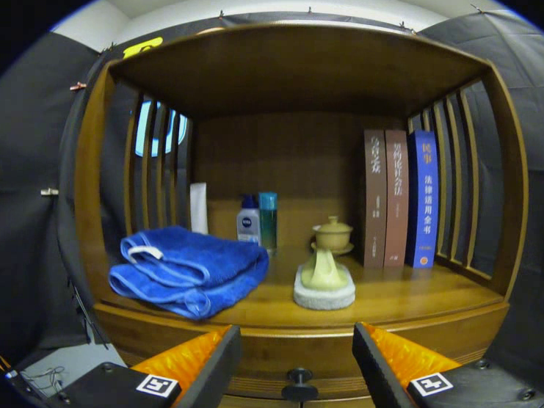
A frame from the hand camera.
Where along the depth axis is the folded blue towel near <186, 270>, counting from the camera? Don't guess: give "skip" if it isn't shown.
=> 25.7 centimeters
I'd like to know which is nearer the camera: the spot at pixel <128, 321> or the spot at pixel <176, 143>.
=> the spot at pixel <128, 321>
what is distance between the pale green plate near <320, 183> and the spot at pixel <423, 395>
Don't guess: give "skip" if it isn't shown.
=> skip
Depth reading at the white tube? Don't guess: give "skip" if it isn't shown.
=> 48.9 centimeters
